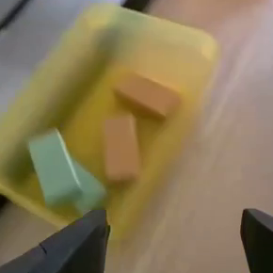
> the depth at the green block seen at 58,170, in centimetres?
18.6 cm or so.
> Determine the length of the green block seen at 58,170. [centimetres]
Looks like 4.4 cm.
